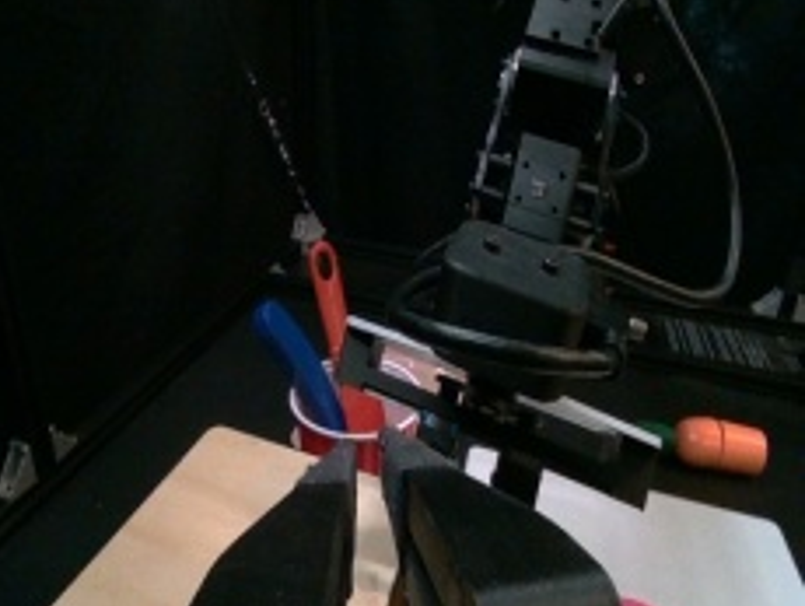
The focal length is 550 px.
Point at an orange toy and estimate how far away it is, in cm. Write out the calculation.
Position in the image: (722, 446)
Edge pixels: (678, 439), (768, 452)
Size in the image = √((768 − 678)² + (452 − 439)²) = 91 px
True size ≈ 8.2 cm
Distance from the camera = focal length × true size ÷ size in the image = 550 × 8.2 ÷ 91 = 49.6 cm
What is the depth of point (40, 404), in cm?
47.9
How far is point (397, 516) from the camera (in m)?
0.126
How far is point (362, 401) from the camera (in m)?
0.433
